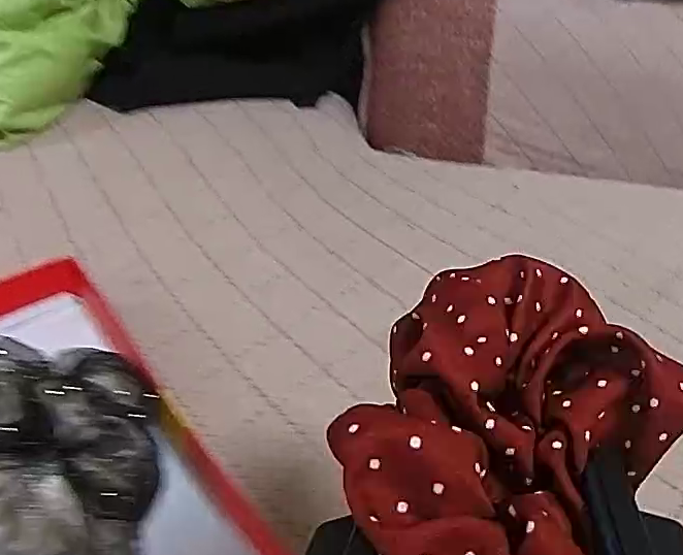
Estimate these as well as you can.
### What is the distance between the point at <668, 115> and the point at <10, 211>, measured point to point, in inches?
Approximately 21.6 in.

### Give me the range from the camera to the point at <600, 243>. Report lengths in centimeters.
Somewhere near 41.7 cm.

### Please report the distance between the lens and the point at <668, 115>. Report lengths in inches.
Maybe 19.9 in.

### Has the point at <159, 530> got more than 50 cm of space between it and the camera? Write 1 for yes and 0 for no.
0

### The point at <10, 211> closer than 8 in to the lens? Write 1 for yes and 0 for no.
0

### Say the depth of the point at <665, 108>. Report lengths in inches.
Around 19.9 in.

